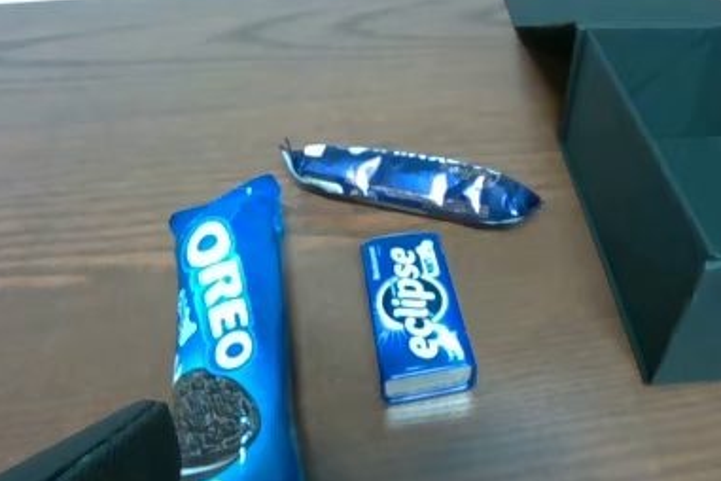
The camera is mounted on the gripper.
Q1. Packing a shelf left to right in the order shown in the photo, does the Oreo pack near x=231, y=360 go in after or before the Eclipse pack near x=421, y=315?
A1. before

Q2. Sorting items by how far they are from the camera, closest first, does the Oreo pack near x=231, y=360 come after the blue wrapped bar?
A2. no

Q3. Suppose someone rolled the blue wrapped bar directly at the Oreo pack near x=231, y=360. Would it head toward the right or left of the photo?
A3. left

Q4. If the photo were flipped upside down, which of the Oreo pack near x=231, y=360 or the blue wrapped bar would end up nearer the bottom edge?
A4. the blue wrapped bar

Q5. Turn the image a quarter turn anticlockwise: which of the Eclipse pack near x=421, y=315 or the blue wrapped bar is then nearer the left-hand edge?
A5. the blue wrapped bar

